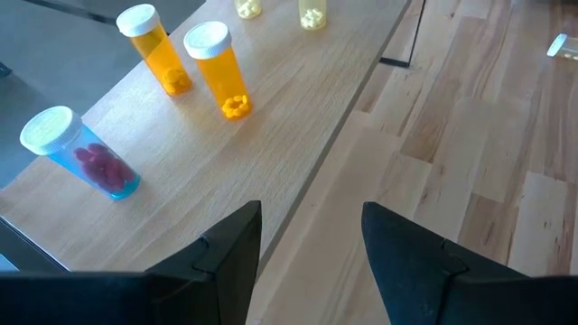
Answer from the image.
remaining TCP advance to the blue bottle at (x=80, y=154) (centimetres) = 4.7
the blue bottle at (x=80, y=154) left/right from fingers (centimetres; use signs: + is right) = -12.0
